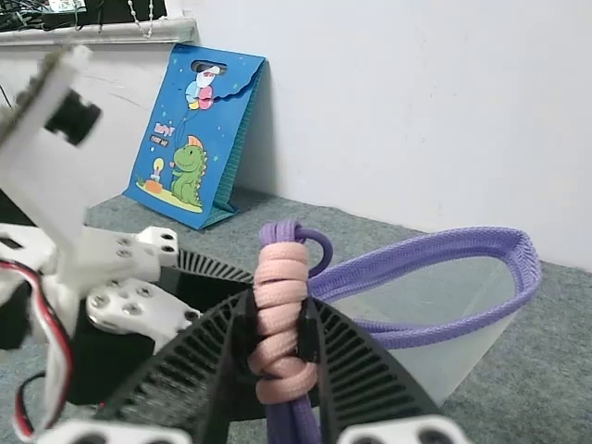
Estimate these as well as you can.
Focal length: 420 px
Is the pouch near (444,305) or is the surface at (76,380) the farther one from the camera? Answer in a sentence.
Of the two, the pouch near (444,305) and the surface at (76,380), the farther is the pouch near (444,305).

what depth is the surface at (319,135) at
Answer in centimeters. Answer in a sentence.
The estimated depth of the surface at (319,135) from the camera is 60.5 centimeters.

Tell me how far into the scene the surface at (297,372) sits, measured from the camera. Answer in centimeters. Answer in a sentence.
The surface at (297,372) has a depth from the camera of 12.2 centimeters.

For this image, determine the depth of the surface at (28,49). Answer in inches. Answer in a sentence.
The range from the camera to the surface at (28,49) is 38.2 inches.

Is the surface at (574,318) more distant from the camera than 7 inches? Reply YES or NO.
YES.

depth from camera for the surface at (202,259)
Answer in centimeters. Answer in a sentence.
Looking through the camera, the surface at (202,259) is about 19.8 centimeters away.

